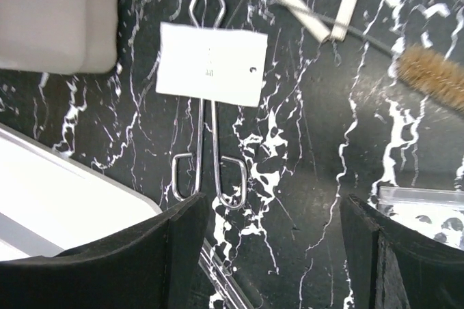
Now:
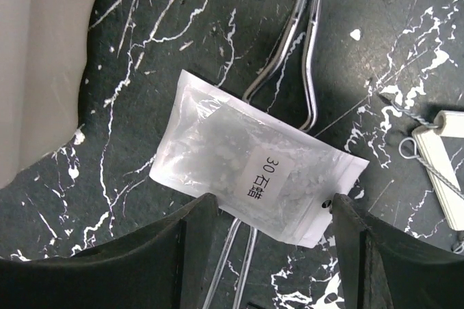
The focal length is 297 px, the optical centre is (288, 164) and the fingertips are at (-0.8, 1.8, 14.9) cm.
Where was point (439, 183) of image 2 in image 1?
[301, 16]
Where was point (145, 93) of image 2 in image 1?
[146, 29]
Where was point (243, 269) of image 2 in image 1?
[214, 127]
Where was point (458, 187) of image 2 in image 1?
[313, 14]
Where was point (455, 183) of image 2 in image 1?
[310, 12]
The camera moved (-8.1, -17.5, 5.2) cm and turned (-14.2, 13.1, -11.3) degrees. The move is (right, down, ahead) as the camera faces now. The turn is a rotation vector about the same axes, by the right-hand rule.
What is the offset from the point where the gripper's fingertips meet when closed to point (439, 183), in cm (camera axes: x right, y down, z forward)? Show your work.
In image 1: (301, 16)
Lens distortion: small
Without the rotation = (301, 16) rotated by (14.2, -13.1, 11.3) degrees = (271, -93)
Shift in y = -93 - 183 = -276 px
Pixels from centre = -93 - 164 = -257 px
Depth = (focal length · move down - pixels from centre · move ahead) / shift = (297 · (-17.5) - (-257) · 5.2) / (-276) = (-5197.5 - (-1336.4)) / (-276) = -3861.1 / (-276) = 14.0 cm
Right of the camera = (x - centre x) · depth / focal length = (439 - 288) · 14.0 / 297 = 7.1 cm
Down from the camera = (y - centre y) · depth / focal length = (183 - 164) · 14.0 / 297 = 0.9 cm
From the fingertips = (right, down, depth) - fingertips = (7.1, 0.9, 14.0) - (-0.8, 1.8, 14.9) = (7.9, -0.9, -0.9) cm
Between the fingers? no
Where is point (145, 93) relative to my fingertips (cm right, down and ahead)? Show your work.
In image 1: (146, 29)
Lens distortion: small
Without the rotation = (146, 29) rotated by (14.2, -13.1, 11.3) degrees = (61, -153)
Shift in y = -153 - 93 = -246 px
Pixels from centre = -153 - 164 = -317 px
Depth = (focal length · move down - pixels from centre · move ahead) / shift = (297 · (-17.5) - (-317) · 5.2) / (-246) = (-5197.5 - (-1648.4)) / (-246) = -3549.1 / (-246) = 14.4 cm
Right of the camera = (x - centre x) · depth / focal length = (145 - 288) · 14.4 / 297 = -6.9 cm
Down from the camera = (y - centre y) · depth / focal length = (93 - 164) · 14.4 / 297 = -3.4 cm
From the fingertips = (right, down, depth) - fingertips = (-6.9, -3.4, 14.4) - (-0.8, 1.8, 14.9) = (-6.1, -5.2, -0.5) cm
Between the fingers? no
